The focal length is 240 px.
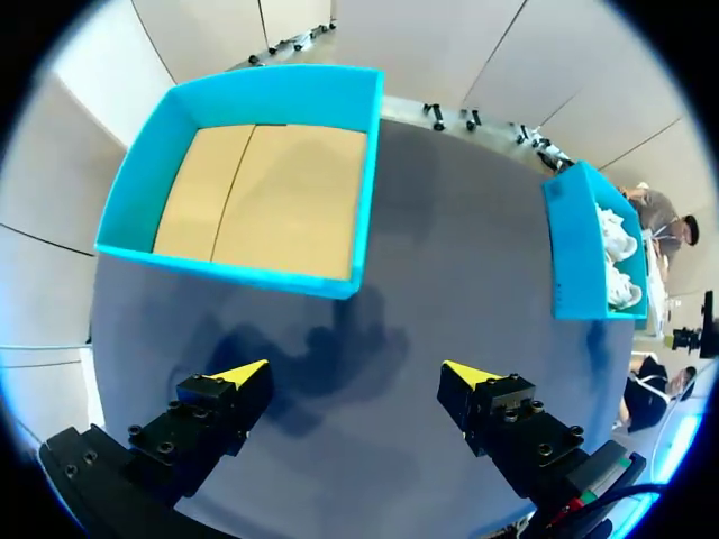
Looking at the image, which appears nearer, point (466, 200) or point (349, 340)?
point (349, 340)

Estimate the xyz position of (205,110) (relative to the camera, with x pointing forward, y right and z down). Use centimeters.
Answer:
(28.8, -27.8, -30.1)

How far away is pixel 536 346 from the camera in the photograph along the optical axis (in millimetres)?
343

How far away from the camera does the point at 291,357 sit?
31.2 cm

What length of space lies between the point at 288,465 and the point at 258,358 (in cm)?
19.4

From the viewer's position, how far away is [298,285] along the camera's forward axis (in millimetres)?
189

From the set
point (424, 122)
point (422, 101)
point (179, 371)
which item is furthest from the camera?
point (424, 122)

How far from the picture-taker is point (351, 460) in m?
0.294

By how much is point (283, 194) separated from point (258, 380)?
305mm

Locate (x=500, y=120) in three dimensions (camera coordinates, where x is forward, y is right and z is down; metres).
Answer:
(1.292, 1.102, -1.190)

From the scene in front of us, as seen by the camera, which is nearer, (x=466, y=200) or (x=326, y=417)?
(x=326, y=417)

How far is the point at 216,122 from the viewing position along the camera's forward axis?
33.0 cm

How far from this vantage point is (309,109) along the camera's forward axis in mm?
315

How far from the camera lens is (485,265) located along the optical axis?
353 mm

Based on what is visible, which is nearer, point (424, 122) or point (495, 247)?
point (495, 247)

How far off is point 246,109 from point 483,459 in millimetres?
777

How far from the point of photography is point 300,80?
0.816 feet

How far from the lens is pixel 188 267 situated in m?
0.183

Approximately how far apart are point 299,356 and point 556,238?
531 mm

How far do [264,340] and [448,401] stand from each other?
0.917 feet

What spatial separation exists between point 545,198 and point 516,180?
0.304ft

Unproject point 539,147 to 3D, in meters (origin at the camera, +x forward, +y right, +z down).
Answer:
(1.399, 1.609, -1.125)

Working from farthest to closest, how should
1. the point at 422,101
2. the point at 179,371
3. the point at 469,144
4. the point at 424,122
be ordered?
the point at 424,122 → the point at 422,101 → the point at 469,144 → the point at 179,371
